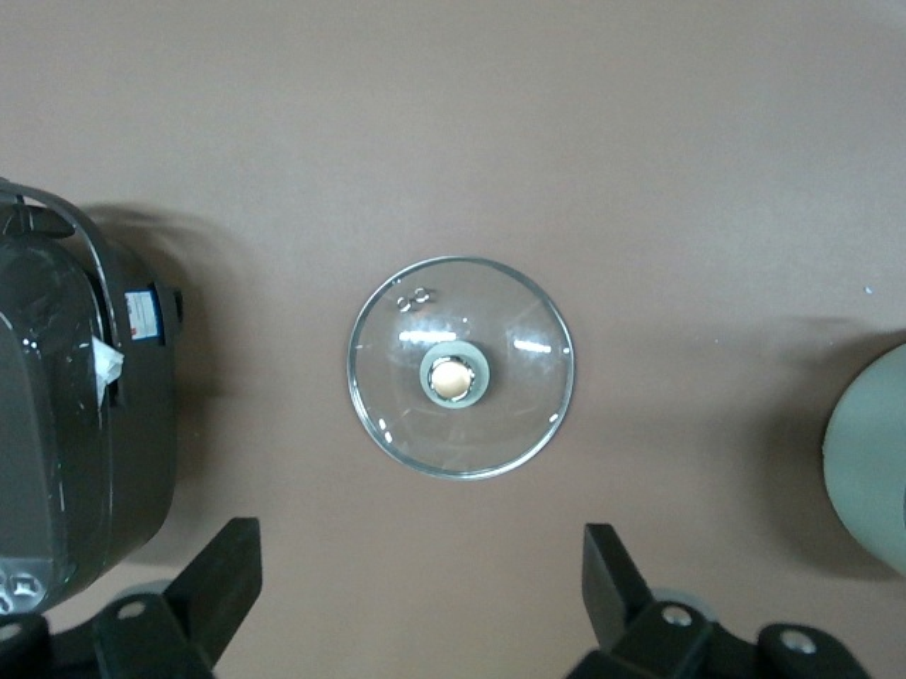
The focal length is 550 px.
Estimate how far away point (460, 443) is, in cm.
59.6
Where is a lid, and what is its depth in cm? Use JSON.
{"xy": [460, 367], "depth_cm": 53.1}
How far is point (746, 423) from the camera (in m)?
0.566
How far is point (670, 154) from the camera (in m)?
0.542
